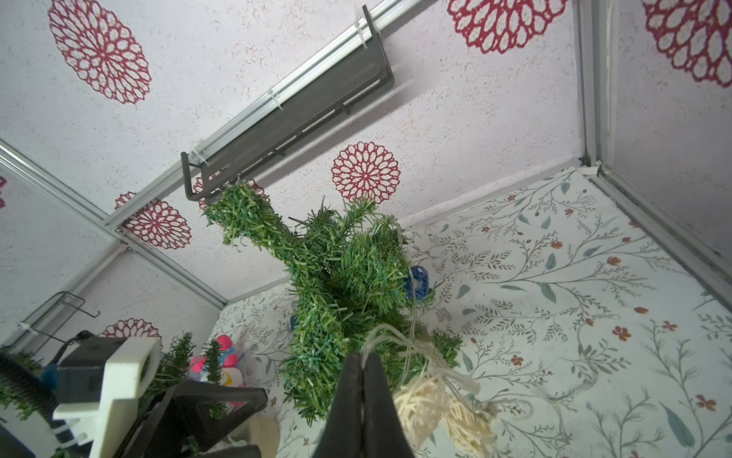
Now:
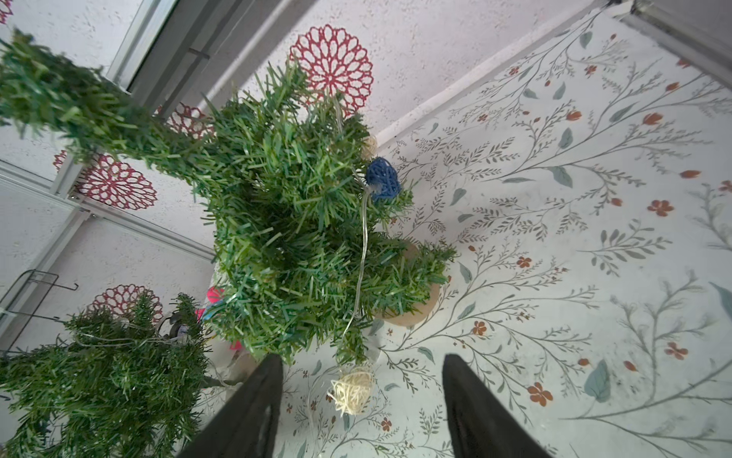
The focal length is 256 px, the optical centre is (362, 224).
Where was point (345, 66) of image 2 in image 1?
[379, 170]
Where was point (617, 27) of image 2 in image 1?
[587, 184]
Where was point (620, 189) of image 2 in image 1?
[591, 311]
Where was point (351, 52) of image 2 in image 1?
[385, 161]
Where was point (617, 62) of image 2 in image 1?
[587, 211]
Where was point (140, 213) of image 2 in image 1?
[168, 252]
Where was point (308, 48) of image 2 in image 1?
[353, 154]
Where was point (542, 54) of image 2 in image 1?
[533, 190]
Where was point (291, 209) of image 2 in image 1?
[350, 292]
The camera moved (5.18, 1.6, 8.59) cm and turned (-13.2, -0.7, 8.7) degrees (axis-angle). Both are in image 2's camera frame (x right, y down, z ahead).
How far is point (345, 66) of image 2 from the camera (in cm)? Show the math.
Match in image 1: (379, 170)
Lens distortion: small, but non-square pixels can throw off triangulation
Depth ≈ 49.5 cm
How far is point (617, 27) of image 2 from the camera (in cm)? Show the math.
Match in image 1: (587, 184)
Lens distortion: small, but non-square pixels can throw off triangulation
Depth ≈ 35.6 cm
